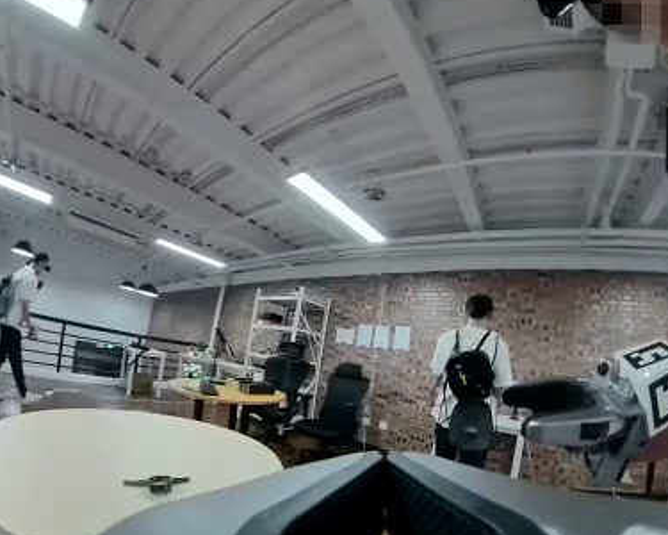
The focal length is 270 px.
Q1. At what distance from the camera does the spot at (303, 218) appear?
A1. 2994mm

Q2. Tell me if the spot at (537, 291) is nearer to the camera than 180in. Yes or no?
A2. yes

